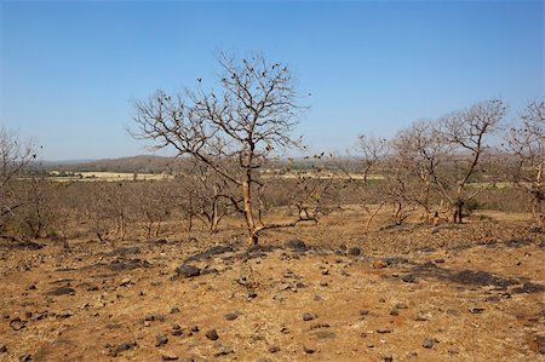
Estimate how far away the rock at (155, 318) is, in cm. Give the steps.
Opposite edges: (144, 318), (164, 318)
Real size ~ 33.9 cm
Size in pixels = 164 - 144 = 20 px
Focal length ~ 430 px
Depth = focal length * real size / size in pixels = 430 * 33.9 / 20 = 728.9 cm
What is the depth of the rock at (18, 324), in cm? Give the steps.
Opposite edges: (9, 323), (25, 323)
Real size ~ 28.4 cm
Size in pixels = 25 - 9 = 16 px
Depth = focal length * real size / size in pixels = 430 * 28.4 / 16 = 763.2 cm
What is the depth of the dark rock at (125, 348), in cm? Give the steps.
Opposite edges: (111, 354), (136, 342)
Real size ~ 39.2 cm
Size in pixels = sqrt((136 - 111)**2 + (354 - 342)**2) = 28 px
Depth = focal length * real size / size in pixels = 430 * 39.2 / 28 = 602.0 cm
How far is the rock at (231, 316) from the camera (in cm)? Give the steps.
Opposite edges: (223, 316), (240, 313)
Real size ~ 27.0 cm
Size in pixels = sqrt((240 - 223)**2 + (316 - 313)**2) = 17 px
Depth = focal length * real size / size in pixels = 430 * 27.0 / 17 = 682.9 cm
